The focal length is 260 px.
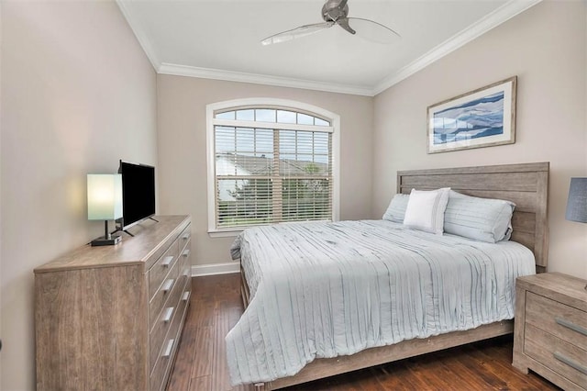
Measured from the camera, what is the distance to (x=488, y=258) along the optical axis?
1.82 meters

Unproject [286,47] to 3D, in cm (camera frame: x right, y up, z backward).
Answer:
(-8, 168, -294)

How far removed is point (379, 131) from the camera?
4.19m

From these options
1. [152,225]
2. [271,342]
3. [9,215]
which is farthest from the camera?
[152,225]

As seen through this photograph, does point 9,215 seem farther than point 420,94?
No

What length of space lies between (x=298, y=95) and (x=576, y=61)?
114 inches

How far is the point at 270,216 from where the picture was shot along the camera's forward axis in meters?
3.97

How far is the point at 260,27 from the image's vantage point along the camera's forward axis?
258 cm

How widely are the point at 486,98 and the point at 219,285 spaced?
11.6 feet

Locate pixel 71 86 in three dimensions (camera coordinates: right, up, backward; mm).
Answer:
(-1275, 625, -1492)

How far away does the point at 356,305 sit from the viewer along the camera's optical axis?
4.96ft

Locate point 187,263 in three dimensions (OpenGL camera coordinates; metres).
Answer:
(-1.06, -0.68, -2.59)

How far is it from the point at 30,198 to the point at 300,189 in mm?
3226

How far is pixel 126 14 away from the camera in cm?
226

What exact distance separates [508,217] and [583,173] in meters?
0.53

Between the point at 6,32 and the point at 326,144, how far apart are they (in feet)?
11.8

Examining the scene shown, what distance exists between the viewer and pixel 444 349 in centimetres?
191

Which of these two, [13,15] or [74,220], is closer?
[13,15]

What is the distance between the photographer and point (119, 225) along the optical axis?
1766mm

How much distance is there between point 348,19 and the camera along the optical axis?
187cm

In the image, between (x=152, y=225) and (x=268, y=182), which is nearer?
(x=152, y=225)

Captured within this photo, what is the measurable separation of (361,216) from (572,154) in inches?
105

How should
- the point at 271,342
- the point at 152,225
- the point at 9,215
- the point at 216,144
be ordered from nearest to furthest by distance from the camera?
1. the point at 9,215
2. the point at 271,342
3. the point at 152,225
4. the point at 216,144
